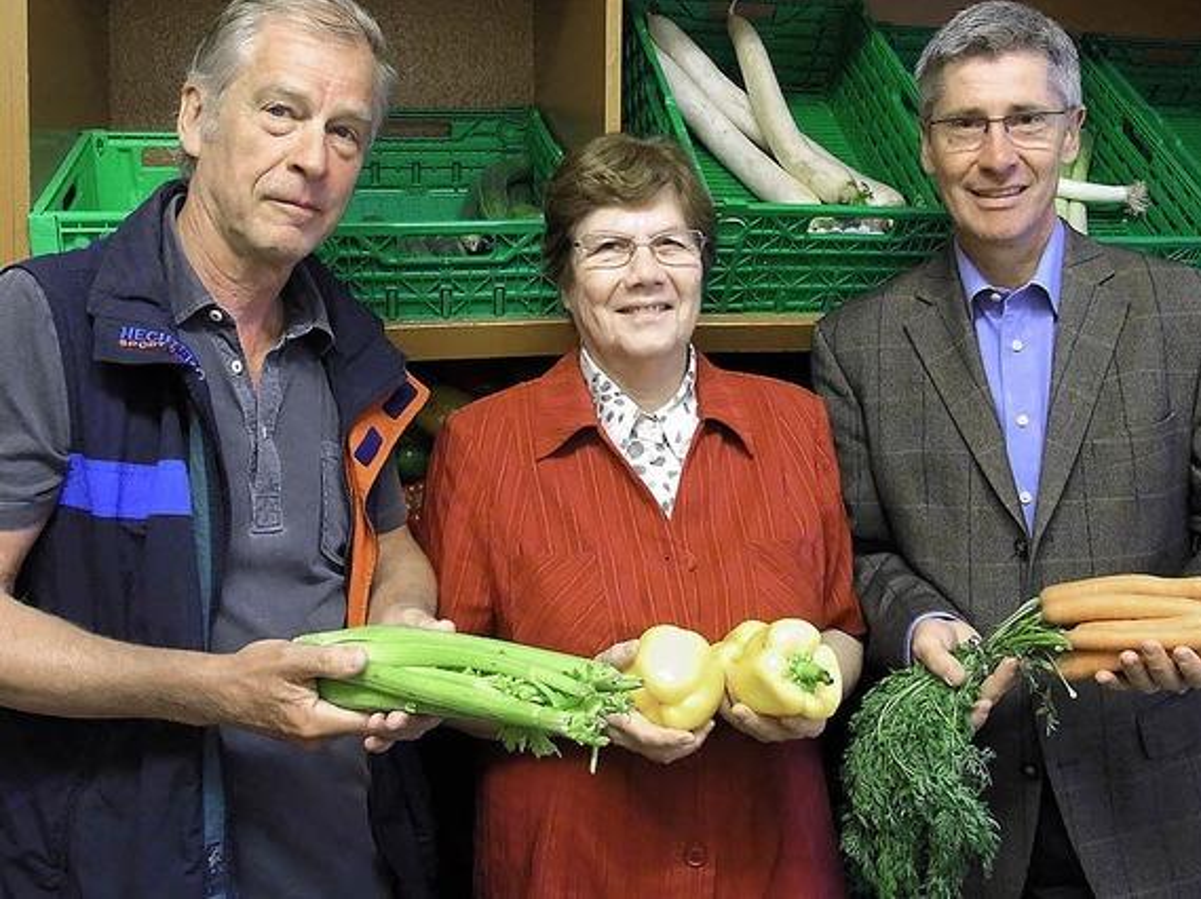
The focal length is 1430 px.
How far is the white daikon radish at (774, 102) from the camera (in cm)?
227.7
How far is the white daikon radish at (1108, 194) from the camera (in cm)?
232.0
